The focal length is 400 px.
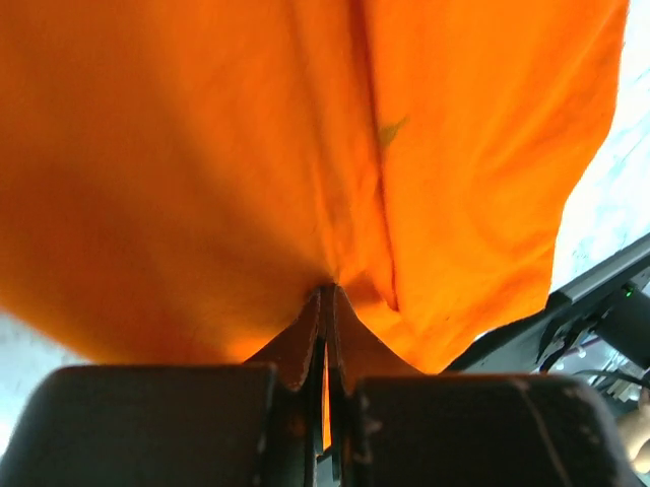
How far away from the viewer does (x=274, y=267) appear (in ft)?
0.424

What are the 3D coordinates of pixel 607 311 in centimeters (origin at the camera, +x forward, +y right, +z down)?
(39.1, 27.5, 6.6)

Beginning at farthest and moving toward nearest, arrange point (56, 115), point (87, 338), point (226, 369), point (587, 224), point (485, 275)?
point (587, 224)
point (485, 275)
point (87, 338)
point (56, 115)
point (226, 369)

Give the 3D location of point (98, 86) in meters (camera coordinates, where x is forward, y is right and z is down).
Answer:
(0.078, -0.046, -0.032)

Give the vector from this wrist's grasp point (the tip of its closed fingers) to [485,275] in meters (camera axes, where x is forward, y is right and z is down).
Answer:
(0.055, 0.082, -0.003)

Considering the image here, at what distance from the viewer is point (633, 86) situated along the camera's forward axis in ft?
0.623

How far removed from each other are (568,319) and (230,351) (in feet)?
1.108

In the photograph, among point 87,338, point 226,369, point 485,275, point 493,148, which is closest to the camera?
point 226,369

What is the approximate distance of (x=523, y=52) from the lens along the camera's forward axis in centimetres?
13.3

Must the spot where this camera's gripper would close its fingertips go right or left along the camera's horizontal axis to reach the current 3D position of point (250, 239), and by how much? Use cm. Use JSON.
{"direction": "left", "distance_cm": 2.2}

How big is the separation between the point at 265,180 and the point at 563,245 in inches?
9.24

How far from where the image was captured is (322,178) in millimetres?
122

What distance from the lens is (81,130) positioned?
8.1cm

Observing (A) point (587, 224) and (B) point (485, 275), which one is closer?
(B) point (485, 275)

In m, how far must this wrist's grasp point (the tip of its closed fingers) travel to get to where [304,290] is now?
0.012

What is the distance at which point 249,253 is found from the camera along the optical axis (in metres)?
0.121

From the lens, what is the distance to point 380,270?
0.161 meters

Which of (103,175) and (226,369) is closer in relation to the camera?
(226,369)

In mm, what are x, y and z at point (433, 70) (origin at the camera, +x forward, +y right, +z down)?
(117, 30, -52)

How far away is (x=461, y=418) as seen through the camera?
3.1 cm

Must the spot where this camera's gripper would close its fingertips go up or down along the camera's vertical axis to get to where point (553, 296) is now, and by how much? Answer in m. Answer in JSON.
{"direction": "down", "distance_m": 0.026}

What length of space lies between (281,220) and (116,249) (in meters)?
0.045

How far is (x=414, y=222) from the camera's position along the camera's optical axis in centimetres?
15.2

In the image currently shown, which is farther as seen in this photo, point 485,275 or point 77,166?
point 485,275

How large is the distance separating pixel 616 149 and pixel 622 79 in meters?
0.055
